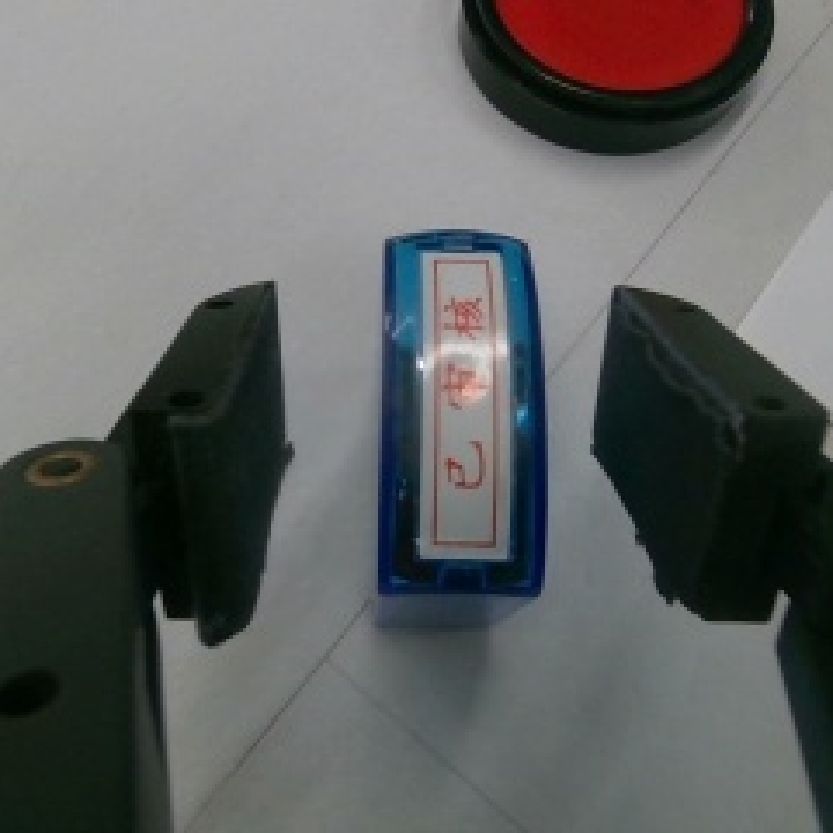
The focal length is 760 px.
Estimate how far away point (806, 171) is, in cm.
16.5
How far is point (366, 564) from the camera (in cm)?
13.7
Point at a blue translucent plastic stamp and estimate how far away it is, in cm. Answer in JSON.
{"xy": [459, 536], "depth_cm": 8.7}
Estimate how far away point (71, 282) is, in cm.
15.5
